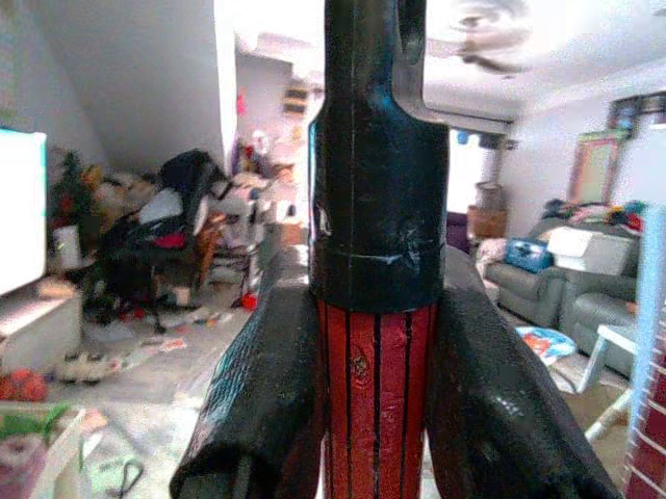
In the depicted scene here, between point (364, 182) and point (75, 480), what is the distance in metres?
1.150

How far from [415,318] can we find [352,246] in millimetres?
15

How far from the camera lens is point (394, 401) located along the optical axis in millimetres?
72

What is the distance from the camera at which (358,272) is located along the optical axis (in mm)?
68

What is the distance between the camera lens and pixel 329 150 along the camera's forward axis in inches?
2.48

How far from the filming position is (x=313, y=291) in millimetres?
74

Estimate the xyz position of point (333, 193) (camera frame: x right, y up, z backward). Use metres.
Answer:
(0.000, 0.008, -0.065)

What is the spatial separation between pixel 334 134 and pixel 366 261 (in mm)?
20

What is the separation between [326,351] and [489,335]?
0.028 m

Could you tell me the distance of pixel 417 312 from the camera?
0.068 meters

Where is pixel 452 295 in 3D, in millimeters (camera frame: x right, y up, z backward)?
(18, -8, -67)

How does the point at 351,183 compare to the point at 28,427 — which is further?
the point at 28,427

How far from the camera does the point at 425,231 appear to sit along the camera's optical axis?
0.065 meters

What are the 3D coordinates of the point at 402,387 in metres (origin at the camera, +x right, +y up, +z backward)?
(0.011, -0.023, -0.070)

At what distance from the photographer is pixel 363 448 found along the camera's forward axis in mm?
80

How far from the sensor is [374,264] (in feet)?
0.221

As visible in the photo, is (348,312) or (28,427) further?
(28,427)

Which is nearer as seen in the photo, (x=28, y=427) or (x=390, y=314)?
(x=390, y=314)

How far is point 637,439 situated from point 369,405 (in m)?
0.658

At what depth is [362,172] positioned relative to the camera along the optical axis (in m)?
0.064
